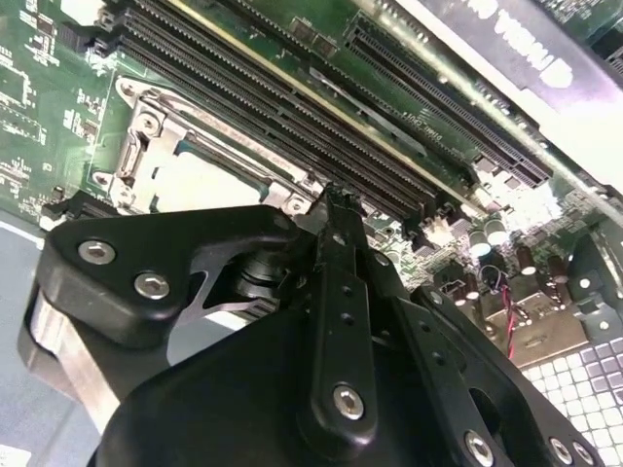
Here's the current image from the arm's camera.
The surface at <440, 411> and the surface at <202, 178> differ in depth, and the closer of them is the surface at <440, 411>.
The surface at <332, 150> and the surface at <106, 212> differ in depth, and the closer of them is the surface at <332, 150>.
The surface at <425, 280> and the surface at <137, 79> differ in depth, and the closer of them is the surface at <137, 79>.
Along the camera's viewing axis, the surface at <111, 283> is 3 inches out.
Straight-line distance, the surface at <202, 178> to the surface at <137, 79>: 2 inches.
